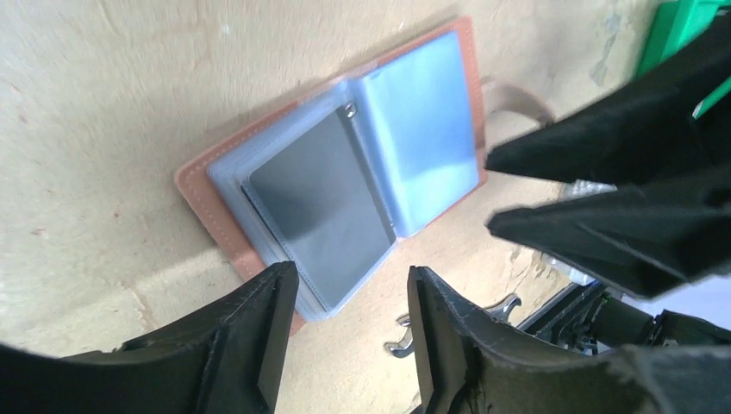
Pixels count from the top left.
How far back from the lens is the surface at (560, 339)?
45.7 cm.

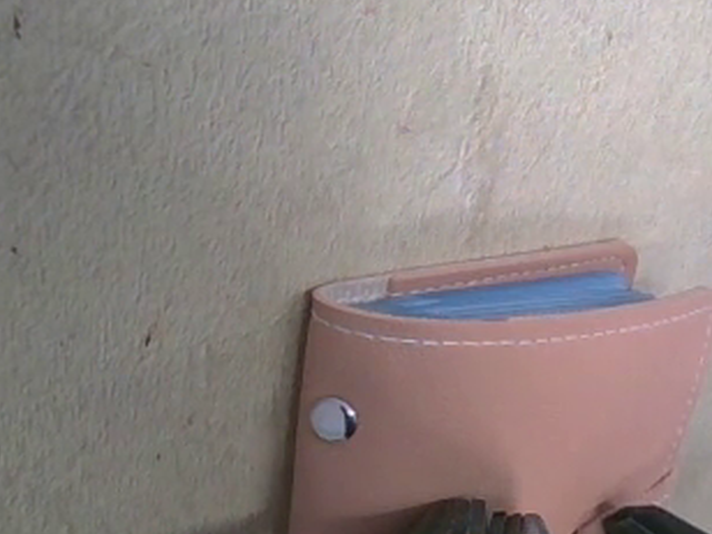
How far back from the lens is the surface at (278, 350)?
14.0 cm.

